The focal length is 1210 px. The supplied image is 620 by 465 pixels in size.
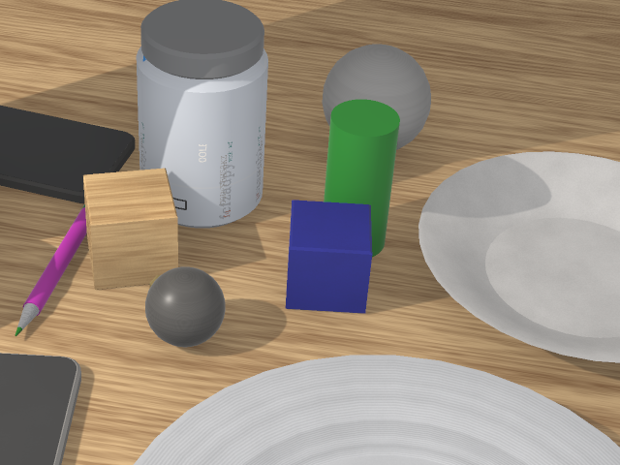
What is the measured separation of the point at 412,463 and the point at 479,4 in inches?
18.64

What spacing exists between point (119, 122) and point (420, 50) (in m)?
0.23

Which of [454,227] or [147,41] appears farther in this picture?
[454,227]

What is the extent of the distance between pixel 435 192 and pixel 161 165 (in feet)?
0.51

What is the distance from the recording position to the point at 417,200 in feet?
2.37

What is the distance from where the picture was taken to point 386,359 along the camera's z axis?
0.59m

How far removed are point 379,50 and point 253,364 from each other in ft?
0.73

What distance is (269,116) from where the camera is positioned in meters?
0.78

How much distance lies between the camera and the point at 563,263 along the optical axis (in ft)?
2.21

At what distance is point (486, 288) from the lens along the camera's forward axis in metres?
0.65

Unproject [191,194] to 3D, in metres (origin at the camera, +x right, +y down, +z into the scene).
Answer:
(-0.065, -0.021, 0.665)

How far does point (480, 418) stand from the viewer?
0.57 metres

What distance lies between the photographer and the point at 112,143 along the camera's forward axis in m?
0.73

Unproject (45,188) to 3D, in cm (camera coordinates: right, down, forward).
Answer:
(-15.2, -2.5, 69.7)

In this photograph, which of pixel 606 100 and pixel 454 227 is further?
pixel 606 100

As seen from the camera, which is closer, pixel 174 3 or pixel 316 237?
pixel 316 237

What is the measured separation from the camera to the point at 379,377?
580 mm
